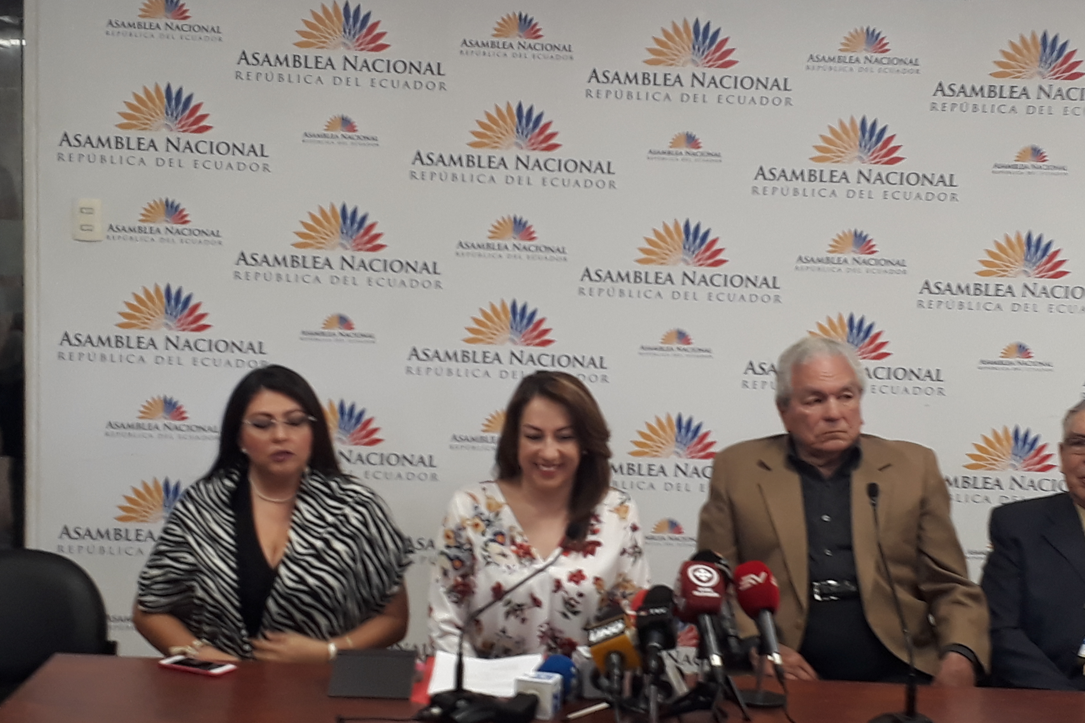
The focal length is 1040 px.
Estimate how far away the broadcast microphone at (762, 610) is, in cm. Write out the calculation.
Edges: (754, 560), (765, 707)
Real size parallel to the image plane ≈ 27.7 cm
Apparent size = √((765 - 754)² + (707 - 560)²) = 147 px
Depth = focal length × real size / apparent size = 1040 × 27.7 / 147 = 196.0 cm
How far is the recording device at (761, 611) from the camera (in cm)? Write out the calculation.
Edges: (754, 560), (765, 707)
Real size parallel to the image plane ≈ 27.7 cm
Apparent size = √((765 - 754)² + (707 - 560)²) = 147 px
Depth = focal length × real size / apparent size = 1040 × 27.7 / 147 = 196.0 cm
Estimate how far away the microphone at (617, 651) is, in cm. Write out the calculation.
Edges: (608, 619), (622, 696)
Real size parallel to the image plane ≈ 13.3 cm
Apparent size = √((622 - 608)² + (696 - 619)²) = 78 px
Depth = focal length × real size / apparent size = 1040 × 13.3 / 78 = 177.3 cm
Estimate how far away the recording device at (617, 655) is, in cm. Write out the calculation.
Edges: (612, 618), (617, 696)
Real size parallel to the image plane ≈ 13.3 cm
Apparent size = √((617 - 612)² + (696 - 618)²) = 78 px
Depth = focal length × real size / apparent size = 1040 × 13.3 / 78 = 177.3 cm
